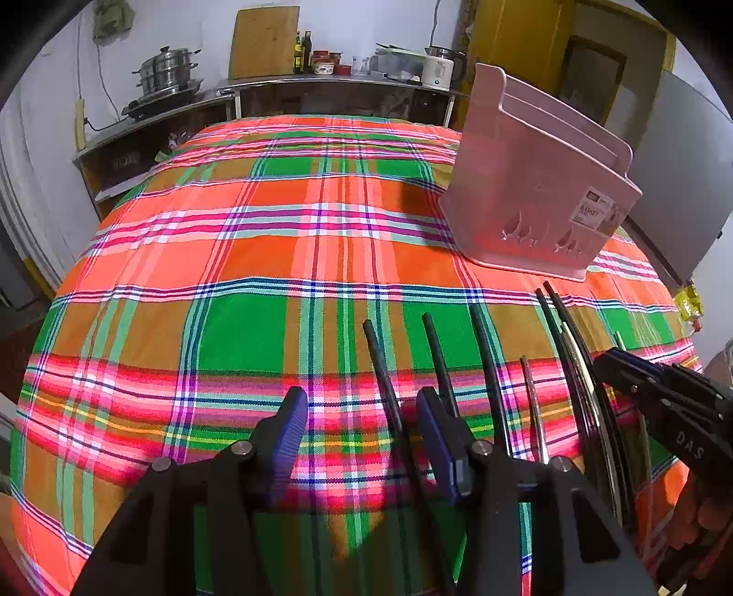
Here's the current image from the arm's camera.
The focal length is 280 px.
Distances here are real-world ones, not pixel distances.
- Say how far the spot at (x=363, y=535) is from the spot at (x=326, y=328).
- 100 millimeters
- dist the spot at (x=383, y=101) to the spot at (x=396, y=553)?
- 1751 millimeters
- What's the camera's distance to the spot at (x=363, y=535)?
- 89 millimeters
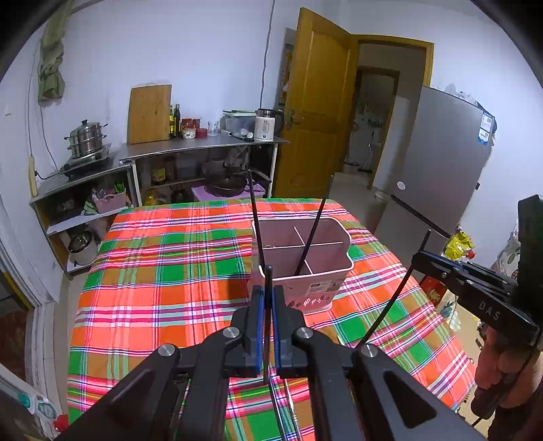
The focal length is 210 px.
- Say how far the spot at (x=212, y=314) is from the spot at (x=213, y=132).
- 1526 millimeters
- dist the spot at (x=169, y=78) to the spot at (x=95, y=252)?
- 1362 millimeters
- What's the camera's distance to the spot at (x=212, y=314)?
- 320 millimeters
